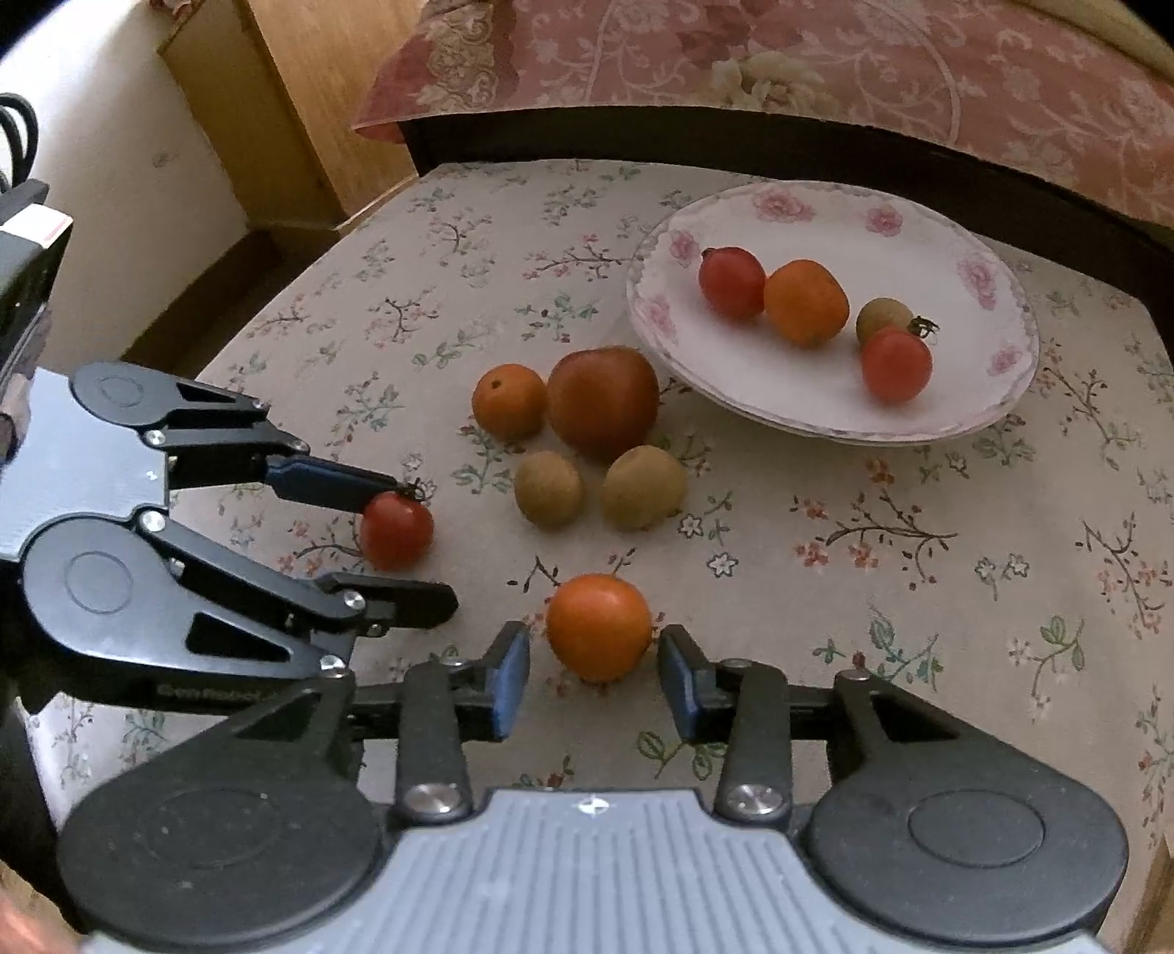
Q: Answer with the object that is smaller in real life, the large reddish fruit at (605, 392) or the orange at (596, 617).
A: The orange
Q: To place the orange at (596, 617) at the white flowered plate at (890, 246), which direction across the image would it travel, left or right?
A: Right
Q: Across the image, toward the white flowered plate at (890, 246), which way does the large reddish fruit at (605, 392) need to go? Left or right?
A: Right
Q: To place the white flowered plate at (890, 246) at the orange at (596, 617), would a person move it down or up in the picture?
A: Down
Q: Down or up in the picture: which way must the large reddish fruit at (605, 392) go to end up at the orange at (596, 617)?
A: Down
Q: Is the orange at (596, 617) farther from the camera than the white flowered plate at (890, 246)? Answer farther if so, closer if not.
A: Closer
